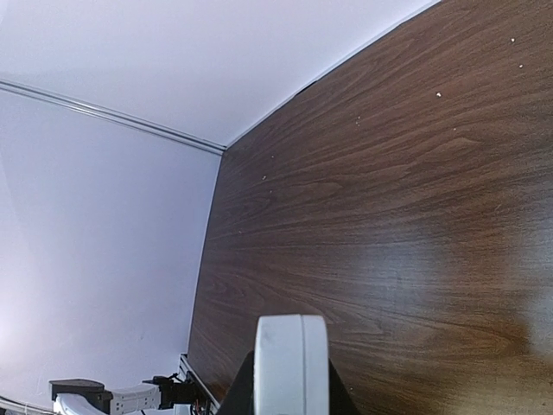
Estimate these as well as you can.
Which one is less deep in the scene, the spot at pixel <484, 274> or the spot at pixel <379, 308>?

spot at pixel <484, 274>

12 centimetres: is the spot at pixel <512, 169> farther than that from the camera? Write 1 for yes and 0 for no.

1

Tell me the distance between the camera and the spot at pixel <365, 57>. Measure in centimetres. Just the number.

42.7

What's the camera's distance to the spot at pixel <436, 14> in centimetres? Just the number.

30.5

